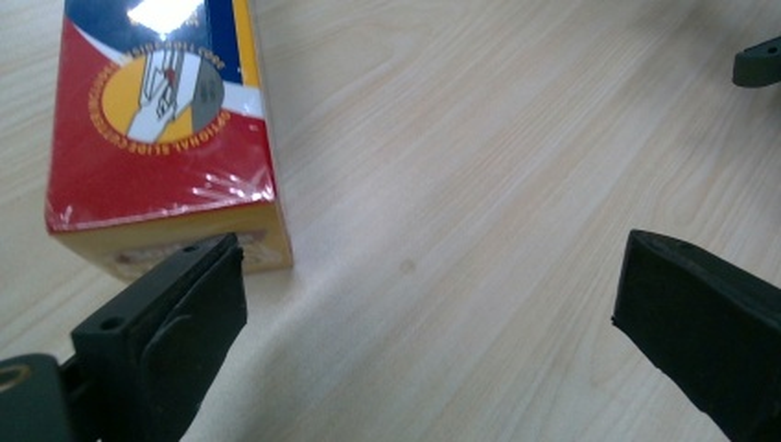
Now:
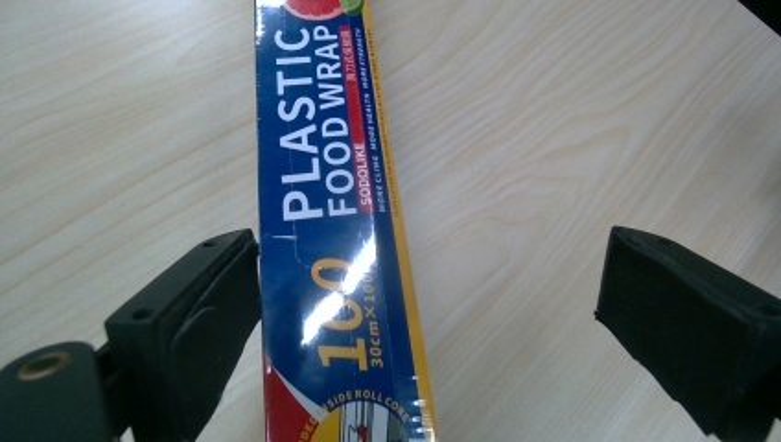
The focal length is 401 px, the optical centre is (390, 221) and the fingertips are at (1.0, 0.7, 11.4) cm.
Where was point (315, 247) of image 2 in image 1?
out of view
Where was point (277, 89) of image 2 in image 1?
out of view
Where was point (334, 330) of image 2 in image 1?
out of view
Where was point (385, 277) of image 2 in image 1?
out of view
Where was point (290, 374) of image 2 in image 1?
[89, 27]
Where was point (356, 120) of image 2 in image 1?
out of view
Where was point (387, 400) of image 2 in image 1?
[201, 50]
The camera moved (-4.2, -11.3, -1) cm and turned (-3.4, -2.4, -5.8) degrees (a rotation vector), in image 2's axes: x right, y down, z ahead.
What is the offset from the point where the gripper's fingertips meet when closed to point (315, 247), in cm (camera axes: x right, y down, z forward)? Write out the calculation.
Same point in image 1: out of view, so can't triangulate
Depth ≈ 13.3 cm
Right of the camera = (x - centre x) * depth / focal length = (315 - 390) * 13.3 / 401 = -2.5 cm
Down from the camera = (y - centre y) * depth / focal length = (247 - 221) * 13.3 / 401 = 0.9 cm
From the fingertips = (right, down, depth) - fingertips = (-2.5, 0.9, 13.3) - (1.0, 0.7, 11.4) = (-3.5, 0.2, 1.9) cm
Is that point where the fingertips would close? no
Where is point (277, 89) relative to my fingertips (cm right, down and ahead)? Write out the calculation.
Same point in image 1: out of view, so can't triangulate
Depth ≈ 15.3 cm
Right of the camera = (x - centre x) * depth / focal length = (277 - 390) * 15.3 / 401 = -4.3 cm
Down from the camera = (y - centre y) * depth / focal length = (89 - 221) * 15.3 / 401 = -5.0 cm
From the fingertips = (right, down, depth) - fingertips = (-4.3, -5.0, 15.3) - (1.0, 0.7, 11.4) = (-5.3, -5.7, 3.9) cm
Is that point where the fingertips would close? no
